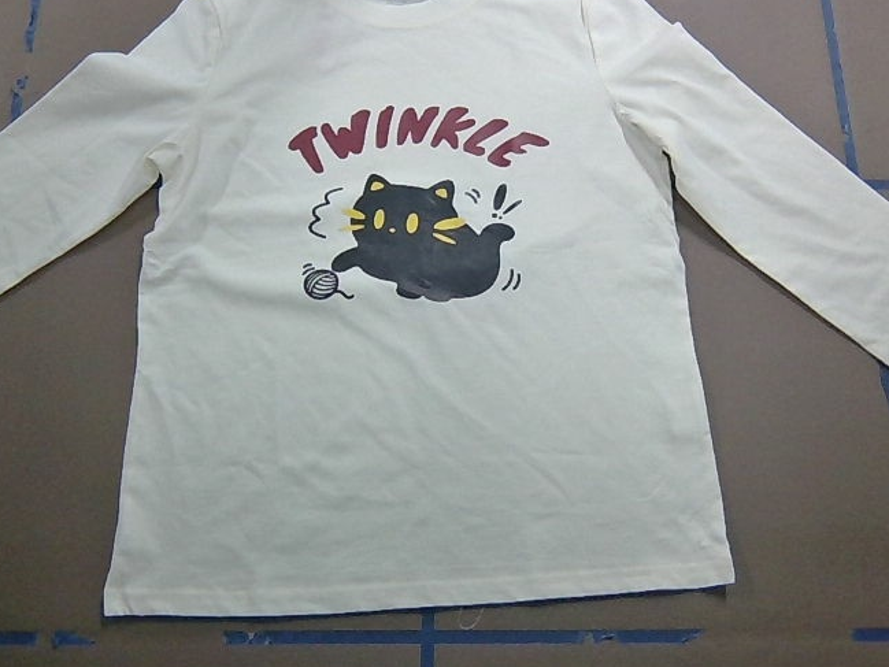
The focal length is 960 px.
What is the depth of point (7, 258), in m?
0.865
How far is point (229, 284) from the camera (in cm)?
85.5
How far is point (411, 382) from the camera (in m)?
0.828
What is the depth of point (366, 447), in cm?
81.3
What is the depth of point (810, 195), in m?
0.899
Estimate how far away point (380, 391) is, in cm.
82.6
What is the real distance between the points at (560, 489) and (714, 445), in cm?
13.8
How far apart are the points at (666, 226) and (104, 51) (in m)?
0.566
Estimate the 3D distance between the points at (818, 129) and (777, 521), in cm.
38.3
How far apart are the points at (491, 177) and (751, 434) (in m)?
0.329
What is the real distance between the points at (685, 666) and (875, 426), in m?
0.263
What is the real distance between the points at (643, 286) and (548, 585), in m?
0.274
